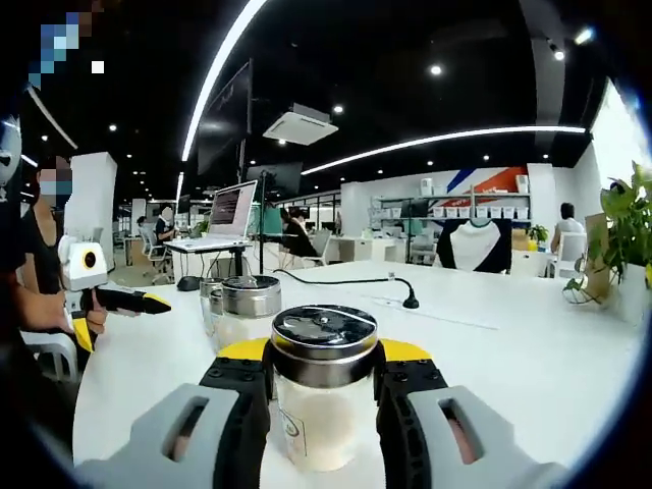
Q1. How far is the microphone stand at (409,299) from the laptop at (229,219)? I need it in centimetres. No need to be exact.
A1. 74

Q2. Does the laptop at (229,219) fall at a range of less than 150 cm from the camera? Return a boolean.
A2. true

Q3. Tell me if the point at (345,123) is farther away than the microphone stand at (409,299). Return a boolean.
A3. true

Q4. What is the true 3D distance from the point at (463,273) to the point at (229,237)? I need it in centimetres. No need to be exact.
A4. 97

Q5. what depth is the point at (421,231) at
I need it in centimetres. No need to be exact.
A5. 348

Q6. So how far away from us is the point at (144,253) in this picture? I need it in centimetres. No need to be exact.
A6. 297

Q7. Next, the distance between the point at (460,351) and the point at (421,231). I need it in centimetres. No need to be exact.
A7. 360

